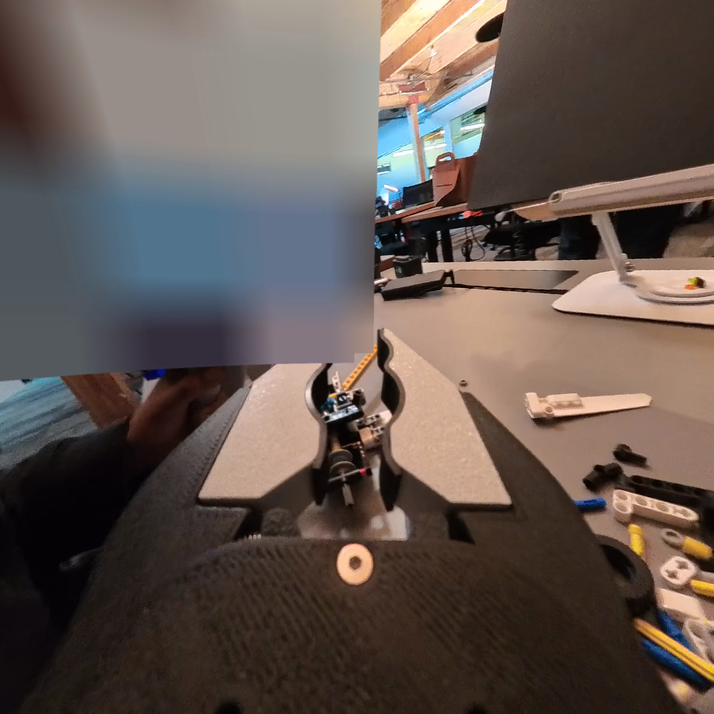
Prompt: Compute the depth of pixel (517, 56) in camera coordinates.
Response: 15.0 inches.

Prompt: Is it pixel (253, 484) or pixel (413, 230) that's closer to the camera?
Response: Pixel (253, 484).

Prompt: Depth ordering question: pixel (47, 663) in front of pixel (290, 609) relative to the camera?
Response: Nope.

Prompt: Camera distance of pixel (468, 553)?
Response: 2.0 inches.

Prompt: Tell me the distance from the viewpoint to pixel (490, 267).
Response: 26.5 inches.

